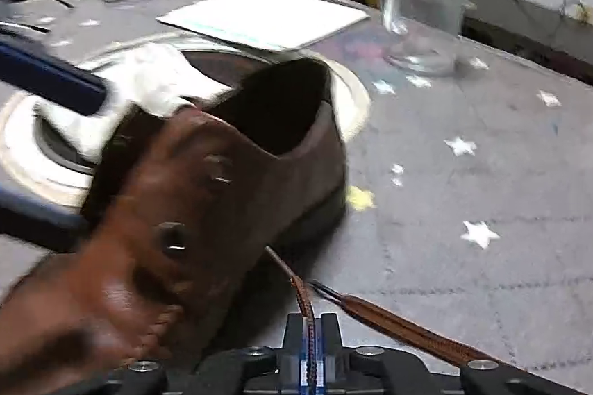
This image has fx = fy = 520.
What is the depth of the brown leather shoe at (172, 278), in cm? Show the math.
True size ≈ 6.3 cm
Opposite edges: (105, 211), (218, 325)
Size in the image = √((218 − 105)² + (325 − 211)²) = 161 px
Depth = focal length × true size / size in the image = 520 × 6.3 / 161 = 20.3 cm
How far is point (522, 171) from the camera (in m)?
0.353
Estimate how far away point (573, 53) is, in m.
1.670
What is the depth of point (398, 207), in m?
0.313
